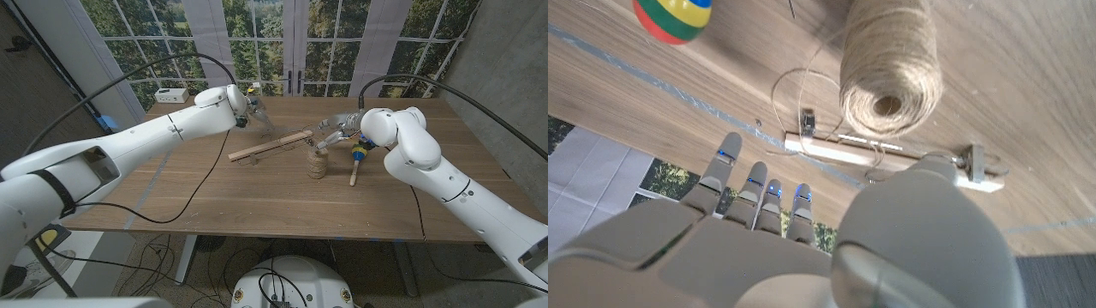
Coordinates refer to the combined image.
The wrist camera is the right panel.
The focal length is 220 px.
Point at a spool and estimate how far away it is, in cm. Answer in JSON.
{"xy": [893, 62], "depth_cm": 14.2}
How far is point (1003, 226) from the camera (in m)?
0.502
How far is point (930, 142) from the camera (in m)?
0.324
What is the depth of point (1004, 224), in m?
0.490
